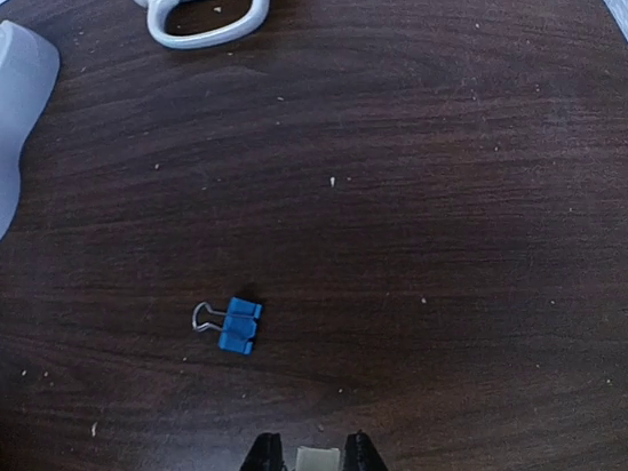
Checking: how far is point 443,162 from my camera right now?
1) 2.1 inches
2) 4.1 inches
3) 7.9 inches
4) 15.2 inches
3
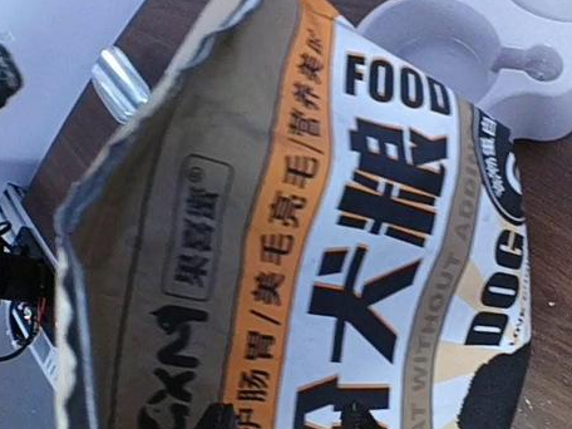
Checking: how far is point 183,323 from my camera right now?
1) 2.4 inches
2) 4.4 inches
2
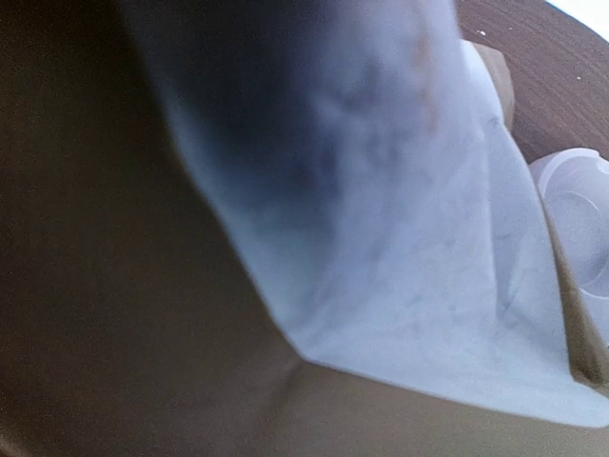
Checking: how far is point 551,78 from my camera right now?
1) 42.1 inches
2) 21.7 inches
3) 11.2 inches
3
